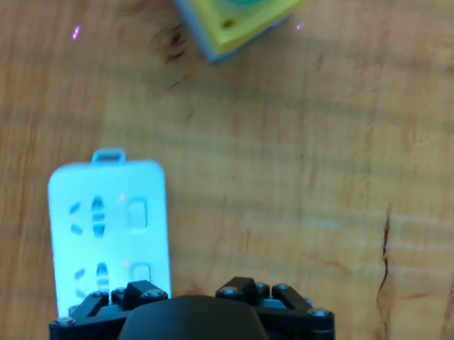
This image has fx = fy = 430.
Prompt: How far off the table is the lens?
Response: It's 30.5 cm up.

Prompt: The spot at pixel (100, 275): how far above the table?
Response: It's 2.9 cm up.

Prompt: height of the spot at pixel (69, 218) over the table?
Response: It's 3.0 cm up.

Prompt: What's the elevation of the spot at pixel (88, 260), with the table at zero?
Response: It's 2.9 cm up.

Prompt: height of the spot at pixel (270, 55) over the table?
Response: It's 0.0 cm up.

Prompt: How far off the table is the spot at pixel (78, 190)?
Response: Its height is 3.0 cm.

